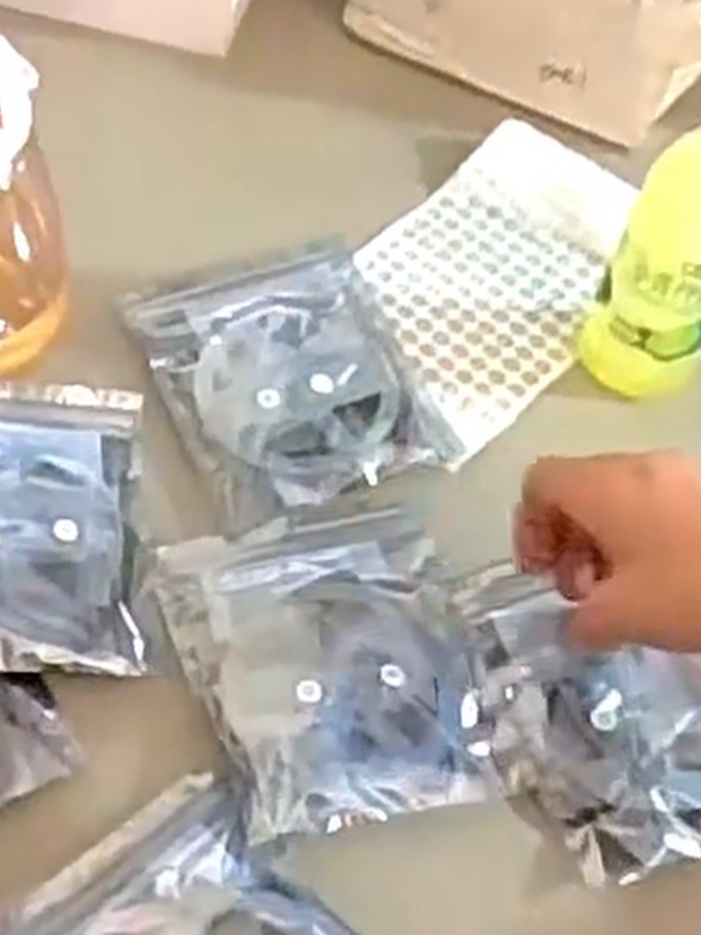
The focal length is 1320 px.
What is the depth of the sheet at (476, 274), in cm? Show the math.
Opposite edges: (405, 379), (629, 183)
True span ≈ 16.0 cm
Span in the image = sqrt((629 - 405)^2 + (379 - 183)^2) = 298 px
Depth = focal length * true span / span in the image = 1320 * 16.0 / 298 = 70.9 cm
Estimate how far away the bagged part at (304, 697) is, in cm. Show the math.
Opposite edges: (286, 517), (362, 824)
True span ≈ 13.5 cm
Span in the image = sqrt((362 - 286)^2 + (824 - 517)^2) = 316 px
Depth = focal length * true span / span in the image = 1320 * 13.5 / 316 = 56.4 cm
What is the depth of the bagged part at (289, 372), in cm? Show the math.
Opposite edges: (225, 263), (335, 497)
True span ≈ 12.9 cm
Span in the image = sqrt((335 - 225)^2 + (497 - 263)^2) = 259 px
Depth = focal length * true span / span in the image = 1320 * 12.9 / 259 = 65.7 cm
